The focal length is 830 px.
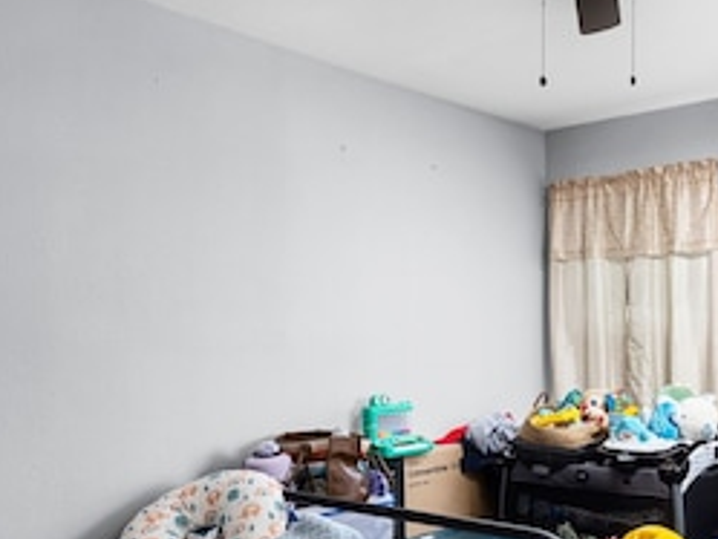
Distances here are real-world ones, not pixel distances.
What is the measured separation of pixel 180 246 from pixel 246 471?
2.91 ft

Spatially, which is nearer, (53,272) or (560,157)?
(53,272)

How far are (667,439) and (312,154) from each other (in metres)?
2.07

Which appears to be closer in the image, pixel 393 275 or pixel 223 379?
pixel 223 379

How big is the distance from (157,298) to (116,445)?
0.55 m

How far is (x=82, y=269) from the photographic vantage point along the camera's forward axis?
3140mm

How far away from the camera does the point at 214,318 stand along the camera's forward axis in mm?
3453

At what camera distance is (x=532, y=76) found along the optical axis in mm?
3940

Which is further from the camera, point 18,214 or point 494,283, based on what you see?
point 494,283

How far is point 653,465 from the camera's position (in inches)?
138

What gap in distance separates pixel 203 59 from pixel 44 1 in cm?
57

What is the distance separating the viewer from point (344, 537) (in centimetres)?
267

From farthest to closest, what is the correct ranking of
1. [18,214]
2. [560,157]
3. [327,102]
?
1. [560,157]
2. [327,102]
3. [18,214]

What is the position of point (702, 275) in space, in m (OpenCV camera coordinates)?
(1.79, 0.03, 4.10)

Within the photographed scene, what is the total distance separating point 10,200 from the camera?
302 centimetres

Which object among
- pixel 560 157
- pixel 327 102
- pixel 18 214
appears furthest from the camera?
pixel 560 157

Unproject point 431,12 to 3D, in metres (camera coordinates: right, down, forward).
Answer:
(0.30, -0.96, 3.24)

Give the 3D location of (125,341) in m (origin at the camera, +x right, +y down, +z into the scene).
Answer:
(-0.80, 0.27, 3.22)

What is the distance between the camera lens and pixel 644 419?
3.89 metres

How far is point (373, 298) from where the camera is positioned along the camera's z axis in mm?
4002

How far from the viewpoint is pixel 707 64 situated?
11.9ft

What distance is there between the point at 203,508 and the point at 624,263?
2588 mm

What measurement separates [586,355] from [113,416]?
2.58 m
